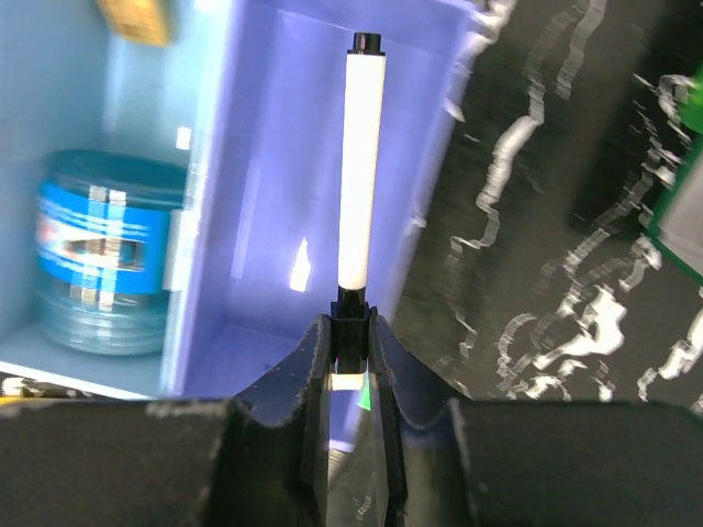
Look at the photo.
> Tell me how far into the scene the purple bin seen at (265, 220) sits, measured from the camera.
21.9 cm
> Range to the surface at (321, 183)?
21.3 cm
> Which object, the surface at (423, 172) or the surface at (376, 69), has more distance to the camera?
the surface at (423, 172)
